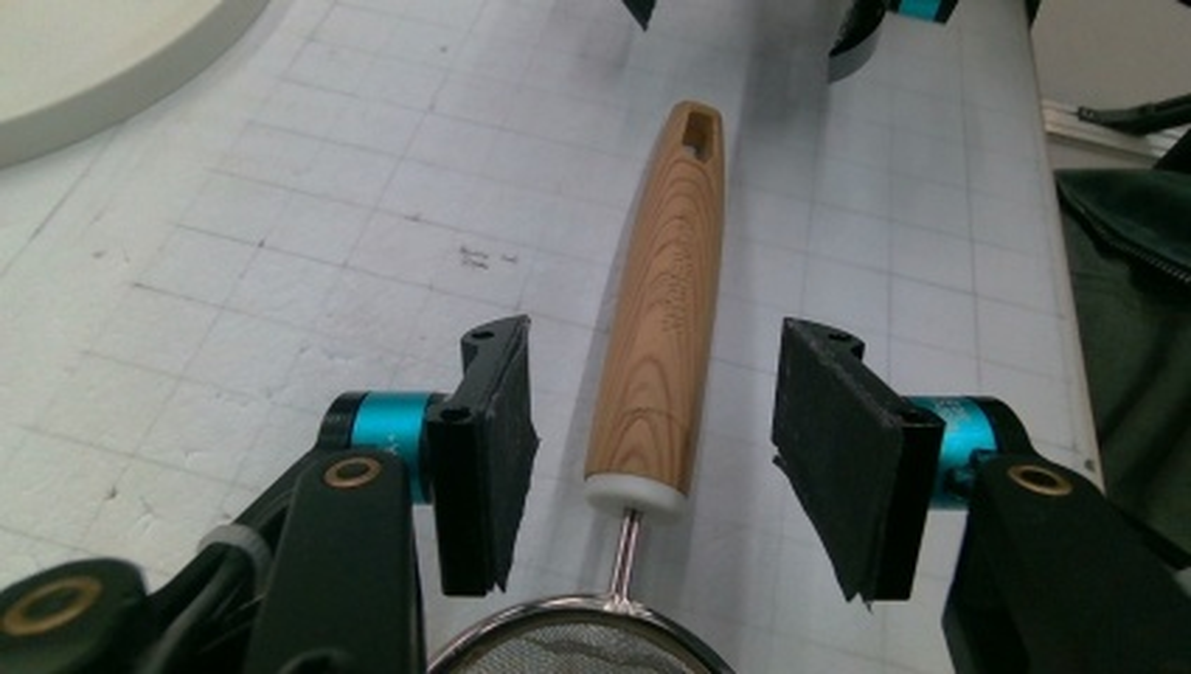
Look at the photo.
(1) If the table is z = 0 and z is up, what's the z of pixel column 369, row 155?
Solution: About 0.0 cm
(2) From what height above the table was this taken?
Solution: About 13.8 cm
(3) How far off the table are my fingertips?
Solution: About 3.4 cm
